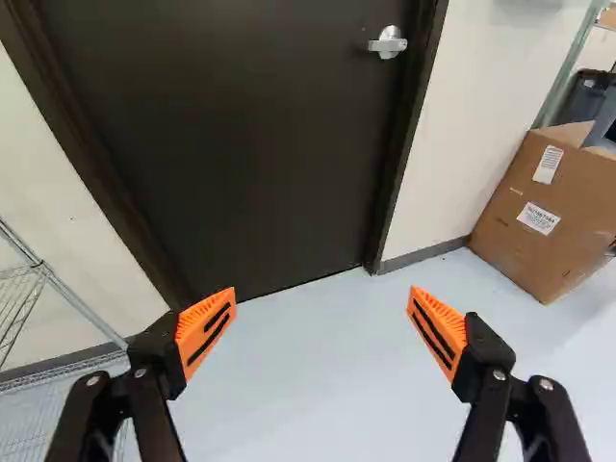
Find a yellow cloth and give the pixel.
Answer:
There isn't a yellow cloth in this view.
